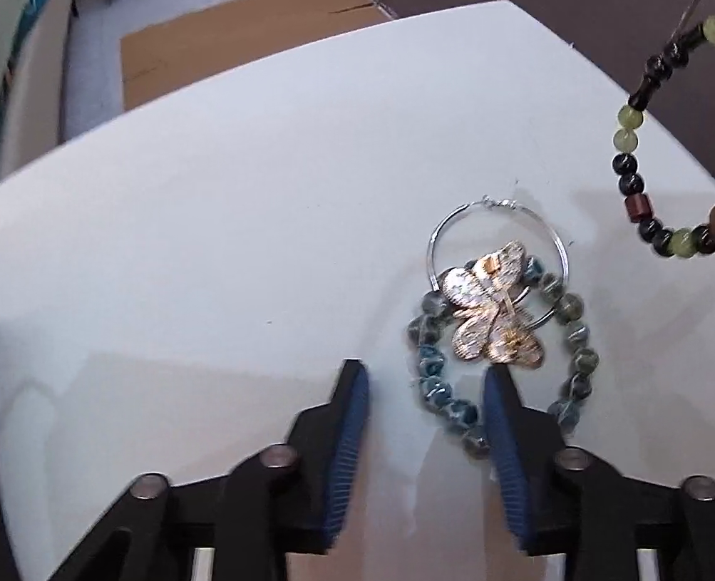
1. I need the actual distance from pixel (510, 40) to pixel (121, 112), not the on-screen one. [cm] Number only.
89.3
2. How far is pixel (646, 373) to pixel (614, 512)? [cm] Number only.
9.1
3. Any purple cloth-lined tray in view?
Nope
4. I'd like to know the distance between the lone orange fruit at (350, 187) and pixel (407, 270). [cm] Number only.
Not in frame
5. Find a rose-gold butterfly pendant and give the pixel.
(495, 316)
